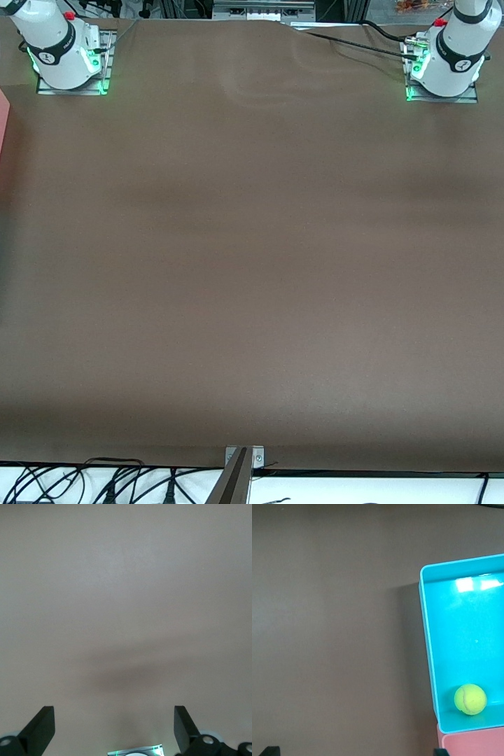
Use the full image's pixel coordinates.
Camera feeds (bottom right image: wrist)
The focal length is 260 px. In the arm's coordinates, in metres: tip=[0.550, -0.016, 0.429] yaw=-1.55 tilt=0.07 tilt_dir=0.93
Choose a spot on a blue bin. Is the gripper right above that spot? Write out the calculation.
Blue bin: pixel (429, 642)
Where the gripper would land: (379, 671)
Error right in the image ≈ 0.097 m
Error up in the image ≈ 0.066 m
Image right, in the arm's axes = (cos(yaw), sin(yaw)) = (cos(-1.55), sin(-1.55)) = (0.021, -1.000)
Image up, in the arm's axes = (-sin(yaw), cos(yaw)) = (1.000, 0.021)
Move = error right × image right + error up × image up = 0.097 × (0.021, -1.000) + 0.066 × (1.000, 0.021) = (0.068, -0.096) m
Target = tip + move = (0.550, -0.016) + (0.068, -0.096) = (0.618, -0.112) m
Distance to move = √(0.068² + (-0.096)²) = 0.118 m
Lined up (within 0.02 m)? 0.118 ≥ 0.02, so no
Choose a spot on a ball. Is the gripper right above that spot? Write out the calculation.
Ball: pixel (470, 699)
Where the gripper would land: (379, 671)
Error right in the image ≈ 0.190 m
Error up in the image ≈ -0.055 m
Image right, in the arm's axes = (cos(yaw), sin(yaw)) = (cos(-1.55), sin(-1.55)) = (0.021, -1.000)
Image up, in the arm's axes = (-sin(yaw), cos(yaw)) = (1.000, 0.021)
Move = error right × image right + error up × image up = 0.190 × (0.021, -1.000) + (-0.055) × (1.000, 0.021) = (-0.051, -0.191) m
Target = tip + move = (0.550, -0.016) + (-0.051, -0.191) = (0.499, -0.207) m
Distance to move = √((-0.051)² + (-0.191)²) = 0.198 m
Lined up (within 0.02 m)? 0.198 ≥ 0.02, so no
